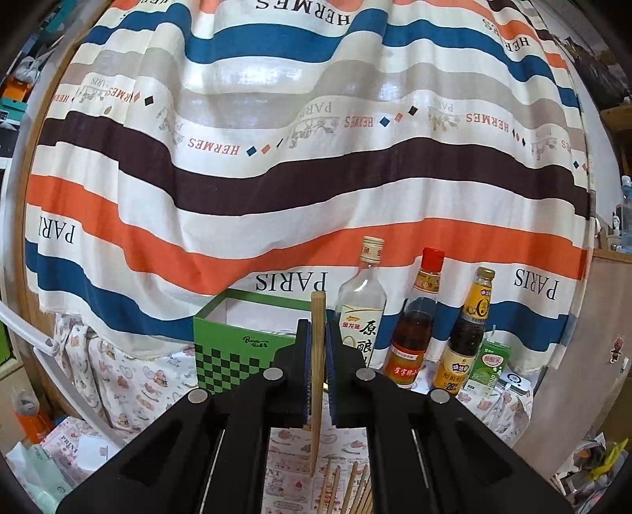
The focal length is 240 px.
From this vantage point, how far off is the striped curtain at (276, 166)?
Depth: 11.2 in.
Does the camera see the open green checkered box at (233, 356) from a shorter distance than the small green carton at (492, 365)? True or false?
True
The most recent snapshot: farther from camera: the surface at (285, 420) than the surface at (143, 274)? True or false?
False
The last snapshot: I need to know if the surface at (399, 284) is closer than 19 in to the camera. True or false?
True
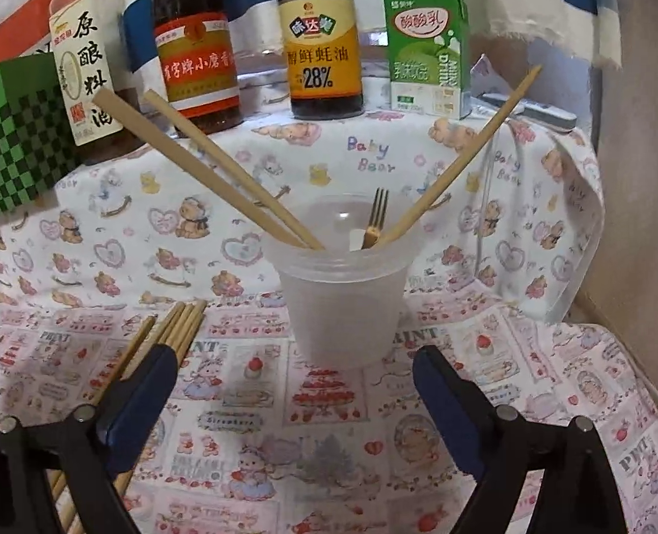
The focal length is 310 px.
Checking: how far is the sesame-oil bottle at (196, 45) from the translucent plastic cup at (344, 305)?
Estimated: 8.3 in.
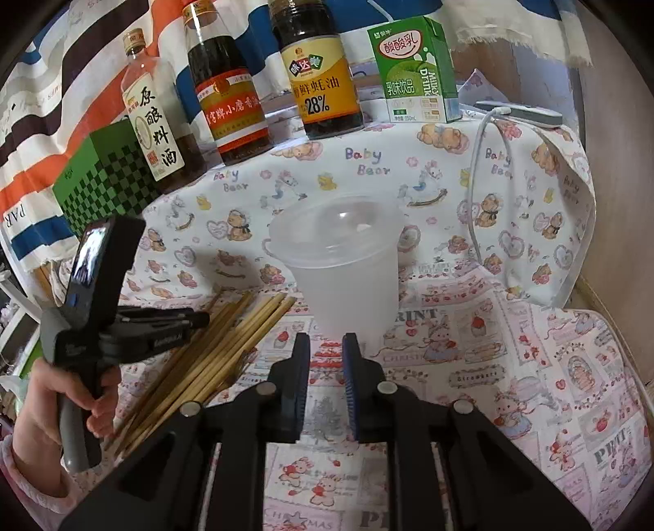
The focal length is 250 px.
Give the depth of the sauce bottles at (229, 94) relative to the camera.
It's about 7.3 in away.
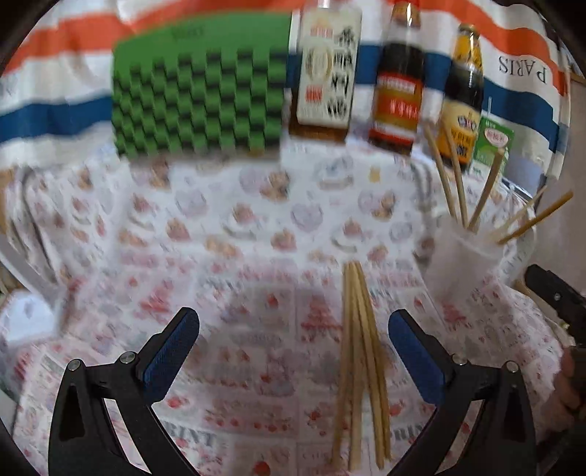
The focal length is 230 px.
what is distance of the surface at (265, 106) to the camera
Estimated at 6.4 in.
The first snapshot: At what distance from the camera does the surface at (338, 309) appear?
13.1 in from the camera.
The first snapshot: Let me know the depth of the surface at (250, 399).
About 2.6 in from the camera.
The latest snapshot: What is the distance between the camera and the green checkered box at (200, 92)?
Looks like 5.8 in.
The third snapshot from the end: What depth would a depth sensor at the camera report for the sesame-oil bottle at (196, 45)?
About 6.8 in.
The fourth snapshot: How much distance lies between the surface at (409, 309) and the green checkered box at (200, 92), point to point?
Looks like 12.0 in.
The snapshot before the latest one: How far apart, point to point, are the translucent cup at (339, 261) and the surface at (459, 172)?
Just about 5.9 in.
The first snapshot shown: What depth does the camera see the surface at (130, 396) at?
It's about 13.0 in away.
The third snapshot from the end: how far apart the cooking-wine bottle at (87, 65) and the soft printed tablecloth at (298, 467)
That's roughly 13.2 in.
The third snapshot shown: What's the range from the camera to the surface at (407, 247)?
Depth: 9.7 in.
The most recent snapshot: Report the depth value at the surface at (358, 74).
8.3 in from the camera.
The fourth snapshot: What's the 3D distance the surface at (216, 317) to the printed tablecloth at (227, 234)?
Roughly 4.0 in.
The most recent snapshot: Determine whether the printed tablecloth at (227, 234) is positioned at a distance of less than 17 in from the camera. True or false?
True
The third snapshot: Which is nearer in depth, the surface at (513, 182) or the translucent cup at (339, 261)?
The translucent cup at (339, 261), by the look of it.
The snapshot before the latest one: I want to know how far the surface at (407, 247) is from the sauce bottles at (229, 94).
I get 9.5 in.
